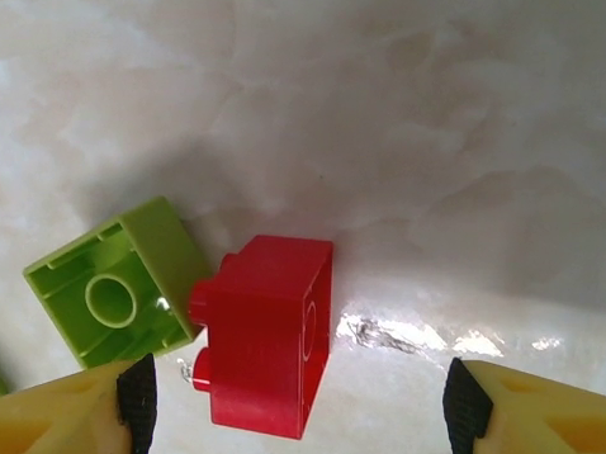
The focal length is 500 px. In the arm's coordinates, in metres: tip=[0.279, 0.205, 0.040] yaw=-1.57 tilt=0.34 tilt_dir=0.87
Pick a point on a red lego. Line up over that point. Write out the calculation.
Red lego: at (263, 308)
Going straight down, the gripper lands at: (300, 381)
Gap right in the image ≈ -0.007 m
Gap up in the image ≈ 0.015 m
Image right, in the arm's axes = (cos(yaw), sin(yaw)) = (cos(-1.57), sin(-1.57)) = (0.001, -1.000)
Image up, in the arm's axes = (-sin(yaw), cos(yaw)) = (1.000, 0.001)
Move = gap right * image right + gap up * image up = -0.007 * (0.001, -1.000) + 0.015 * (1.000, 0.001) = (0.015, 0.007) m
Goal = tip + move = (0.279, 0.205) + (0.015, 0.007) = (0.294, 0.212) m
Length of the move = sqrt(0.015^2 + 0.007^2) = 0.017 m
Lined up already (within 0.02 m)? 0.017 < 0.02, so yes
